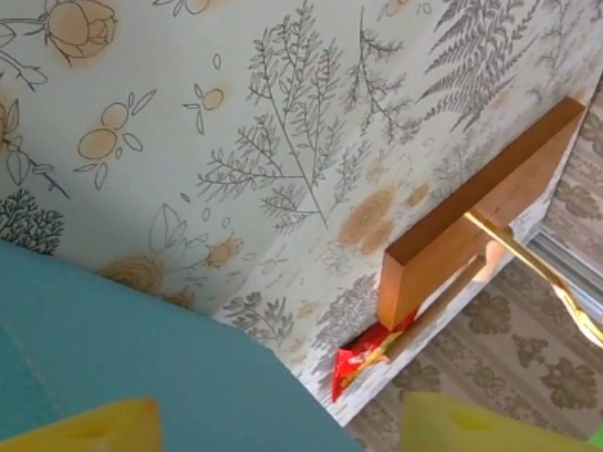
### Must the jaws be moved left so they line up with the paper box at (84,374)?
Yes

### Along the gripper's pointing direction, how far is the fingertip plane from the paper box at (84,374), in cm? Leave out the unit.
4.0

